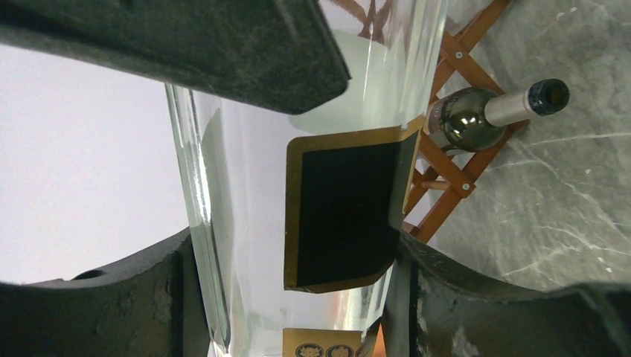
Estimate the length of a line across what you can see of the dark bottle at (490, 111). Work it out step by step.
Real span ≈ 14.4 cm
Edges: (431, 138), (559, 80)
Apparent span = √((559 − 431)² + (138 − 80)²) = 141 px
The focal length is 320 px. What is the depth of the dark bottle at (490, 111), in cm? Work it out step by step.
Depth = focal length × real span / apparent span = 320 × 14.4 / 141 = 32.7 cm
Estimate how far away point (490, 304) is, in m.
0.05
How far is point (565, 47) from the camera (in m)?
0.33
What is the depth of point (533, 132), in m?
0.37
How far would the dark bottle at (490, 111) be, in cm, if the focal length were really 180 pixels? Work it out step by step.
Depth = focal length × real span / apparent span = 180 × 14.4 / 141 = 18.4 cm
